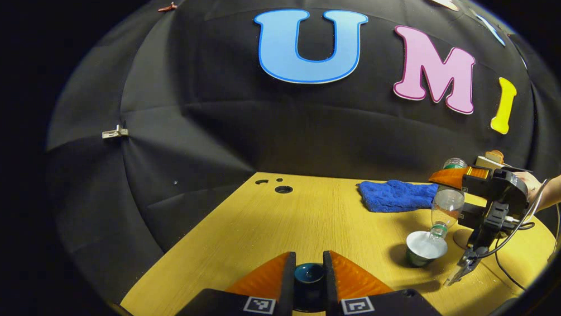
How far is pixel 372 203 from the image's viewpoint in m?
0.397

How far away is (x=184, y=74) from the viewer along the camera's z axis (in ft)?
1.595

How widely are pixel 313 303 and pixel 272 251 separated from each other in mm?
219

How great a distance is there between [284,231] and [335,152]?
339 mm

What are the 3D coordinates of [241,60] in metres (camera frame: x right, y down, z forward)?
(-0.129, -0.333, 0.454)

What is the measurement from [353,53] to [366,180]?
48.0 cm

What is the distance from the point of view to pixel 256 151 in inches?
24.05

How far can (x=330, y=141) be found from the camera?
536mm

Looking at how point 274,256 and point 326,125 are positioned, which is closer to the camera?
point 274,256

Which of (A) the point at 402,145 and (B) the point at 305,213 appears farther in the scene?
(A) the point at 402,145

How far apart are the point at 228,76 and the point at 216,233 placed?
0.489 metres

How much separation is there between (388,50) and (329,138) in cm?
37.9

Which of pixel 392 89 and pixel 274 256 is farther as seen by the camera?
pixel 392 89

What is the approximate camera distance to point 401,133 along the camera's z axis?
0.462m

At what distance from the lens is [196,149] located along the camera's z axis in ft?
1.901

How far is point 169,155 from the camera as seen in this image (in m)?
0.535

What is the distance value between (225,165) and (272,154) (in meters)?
0.184

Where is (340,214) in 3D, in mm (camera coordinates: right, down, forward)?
(143, 155, 389)

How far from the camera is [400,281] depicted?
0.517 feet

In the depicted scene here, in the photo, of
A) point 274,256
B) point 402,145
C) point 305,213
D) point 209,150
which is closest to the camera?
point 274,256

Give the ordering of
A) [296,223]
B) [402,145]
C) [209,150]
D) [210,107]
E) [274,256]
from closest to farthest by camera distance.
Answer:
[274,256] < [296,223] < [402,145] < [210,107] < [209,150]

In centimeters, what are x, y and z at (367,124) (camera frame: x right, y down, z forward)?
(25.8, -12.0, 48.0)

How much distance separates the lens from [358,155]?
537 millimetres
